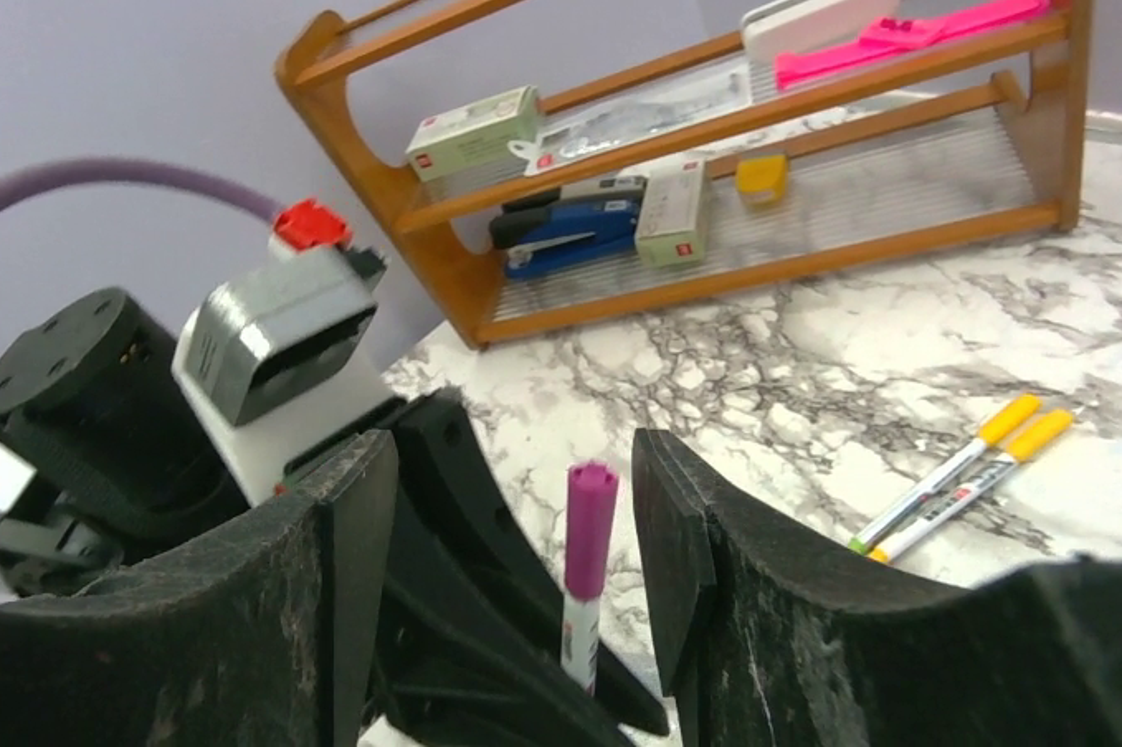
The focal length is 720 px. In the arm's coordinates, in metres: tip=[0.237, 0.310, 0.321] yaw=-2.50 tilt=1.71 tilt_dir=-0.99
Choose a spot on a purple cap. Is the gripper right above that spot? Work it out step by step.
Purple cap: at (594, 483)
Where the gripper would land: (590, 550)
Error right in the picture ≈ 0.007 m
Error up in the picture ≈ 0.009 m
Picture right, in the arm's axes = (cos(yaw), sin(yaw)) = (cos(-2.50), sin(-2.50)) = (-0.801, -0.598)
Picture up, in the arm's axes = (-sin(yaw), cos(yaw)) = (0.598, -0.801)
Move = error right × picture right + error up × picture up = 0.007 × (-0.801, -0.598) + 0.009 × (0.598, -0.801) = (0.000, -0.011) m
Goal = tip + move = (0.237, 0.310) + (0.000, -0.011) = (0.237, 0.299) m
Length of the move = √(0.000² + (-0.011)²) = 0.011 m
Lined up (within 0.02 m)? 0.011 < 0.02, so yes
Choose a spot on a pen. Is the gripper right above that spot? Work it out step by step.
Pen: at (1018, 412)
Where the gripper would land: (590, 550)
Error right in the picture ≈ 0.186 m
Error up in the picture ≈ 0.189 m
Picture right, in the arm's axes = (cos(yaw), sin(yaw)) = (cos(-2.50), sin(-2.50)) = (-0.801, -0.598)
Picture up, in the arm's axes = (-sin(yaw), cos(yaw)) = (0.598, -0.801)
Move = error right × picture right + error up × picture up = 0.186 × (-0.801, -0.598) + 0.189 × (0.598, -0.801) = (-0.036, -0.263) m
Goal = tip + move = (0.237, 0.310) + (-0.036, -0.263) = (0.201, 0.047) m
Length of the move = √((-0.036)² + (-0.263)²) = 0.265 m
Lined up (within 0.02 m)? 0.265 ≥ 0.02, so no
